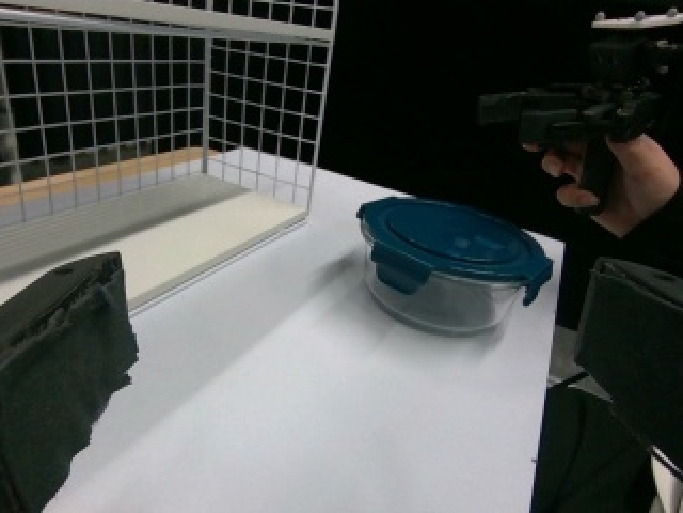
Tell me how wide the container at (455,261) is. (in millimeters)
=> 132 mm
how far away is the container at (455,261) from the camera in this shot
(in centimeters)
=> 33.5 cm
